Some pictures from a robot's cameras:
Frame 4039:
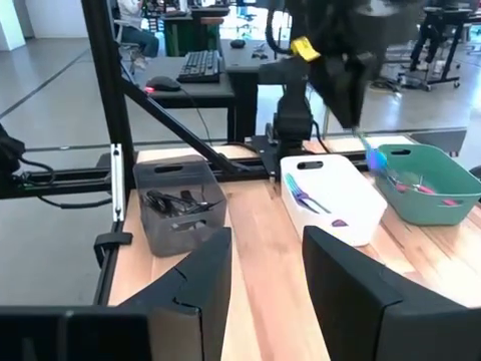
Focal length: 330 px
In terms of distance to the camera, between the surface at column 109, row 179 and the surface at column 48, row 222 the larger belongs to the surface at column 48, row 222.
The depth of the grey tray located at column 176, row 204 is 0.638 m.
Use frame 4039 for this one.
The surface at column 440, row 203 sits 0.567 m from the camera.
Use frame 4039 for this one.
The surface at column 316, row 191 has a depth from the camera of 0.681 m.
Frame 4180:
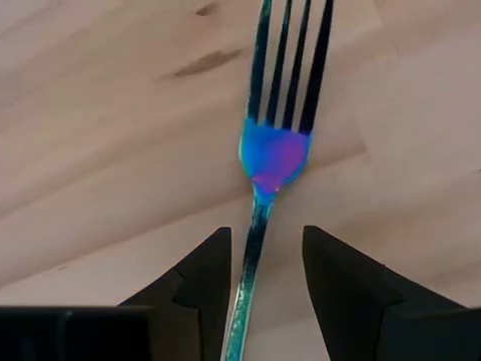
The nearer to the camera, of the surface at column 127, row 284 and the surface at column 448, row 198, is the surface at column 448, row 198.
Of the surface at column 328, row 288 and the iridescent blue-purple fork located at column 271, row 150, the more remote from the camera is the iridescent blue-purple fork located at column 271, row 150.
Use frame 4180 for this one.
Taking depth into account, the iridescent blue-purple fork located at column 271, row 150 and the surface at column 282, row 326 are 0.067 m apart.
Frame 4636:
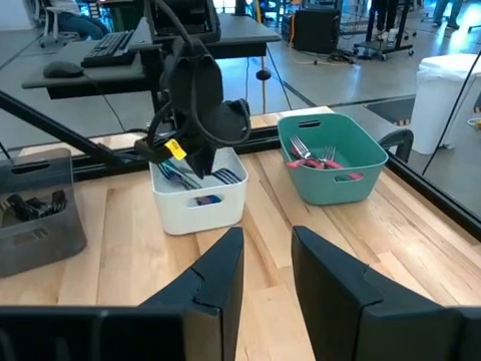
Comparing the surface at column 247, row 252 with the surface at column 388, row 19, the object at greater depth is the surface at column 388, row 19.
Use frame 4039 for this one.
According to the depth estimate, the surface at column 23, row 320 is 0.035 m from the camera.
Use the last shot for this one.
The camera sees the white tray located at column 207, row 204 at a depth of 0.448 m.
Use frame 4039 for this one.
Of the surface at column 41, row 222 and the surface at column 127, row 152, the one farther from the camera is the surface at column 41, row 222.
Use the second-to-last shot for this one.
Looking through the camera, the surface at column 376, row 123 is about 0.116 m away.
